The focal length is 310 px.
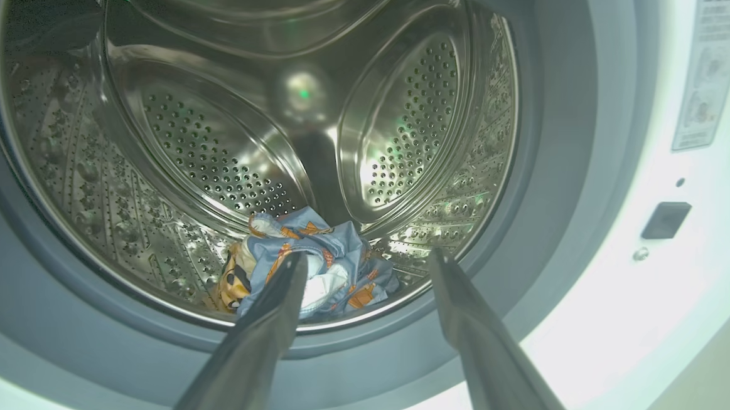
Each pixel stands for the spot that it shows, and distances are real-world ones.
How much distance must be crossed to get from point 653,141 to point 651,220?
1.69 inches

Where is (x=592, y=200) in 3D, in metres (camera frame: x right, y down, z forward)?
(0.091, -0.002, 0.118)

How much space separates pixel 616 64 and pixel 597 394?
0.643ft

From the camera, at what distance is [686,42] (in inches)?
3.61

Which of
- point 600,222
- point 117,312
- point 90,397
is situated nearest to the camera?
point 600,222

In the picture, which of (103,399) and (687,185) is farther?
(103,399)

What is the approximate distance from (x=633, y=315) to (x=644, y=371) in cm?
4.7

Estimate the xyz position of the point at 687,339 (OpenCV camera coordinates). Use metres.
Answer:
(0.189, 0.079, 0.163)

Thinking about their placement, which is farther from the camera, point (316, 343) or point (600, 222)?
point (316, 343)

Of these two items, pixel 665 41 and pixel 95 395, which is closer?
pixel 665 41

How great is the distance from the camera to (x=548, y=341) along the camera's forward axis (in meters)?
0.164

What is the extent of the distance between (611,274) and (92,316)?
322 millimetres

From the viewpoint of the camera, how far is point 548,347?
166 millimetres

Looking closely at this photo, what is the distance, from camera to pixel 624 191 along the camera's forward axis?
0.395 ft

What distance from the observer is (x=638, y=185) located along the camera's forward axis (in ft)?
0.393

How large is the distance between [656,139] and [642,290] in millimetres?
92

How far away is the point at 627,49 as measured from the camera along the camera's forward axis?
9.2 centimetres

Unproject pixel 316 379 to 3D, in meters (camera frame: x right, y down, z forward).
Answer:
(-0.035, 0.129, 0.227)

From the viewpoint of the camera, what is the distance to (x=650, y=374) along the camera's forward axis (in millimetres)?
177

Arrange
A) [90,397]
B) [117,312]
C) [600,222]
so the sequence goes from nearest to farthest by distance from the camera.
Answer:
[600,222] < [90,397] < [117,312]

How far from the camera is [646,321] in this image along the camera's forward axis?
0.161m

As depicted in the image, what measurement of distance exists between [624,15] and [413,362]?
20.8cm

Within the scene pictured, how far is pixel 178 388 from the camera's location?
0.210 m
